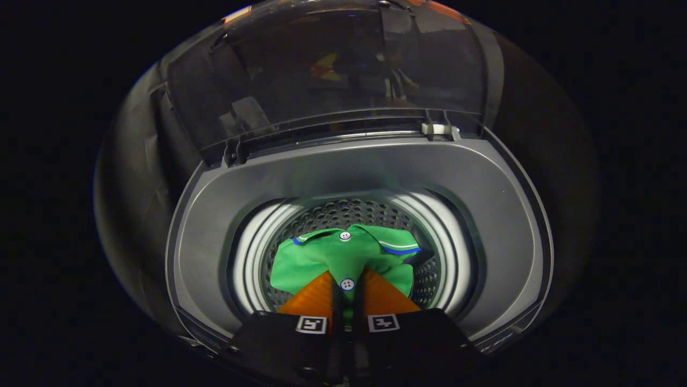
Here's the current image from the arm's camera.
Between pixel (400, 123) and the perforated drum at (343, 211), which is at greater depth? Use a full sentence. Comparing pixel (400, 123) with the perforated drum at (343, 211), the object at greater depth is the perforated drum at (343, 211).
Estimate how far from the lens pixel (480, 188) is. Use a full sentence. Relative to the camera, pixel (480, 188) sits at a depth of 14.5 centimeters.
So how far away from us is the washing machine at (214, 226) in this picture? Use a full sentence. The washing machine at (214, 226) sits 16.4 centimeters from the camera.
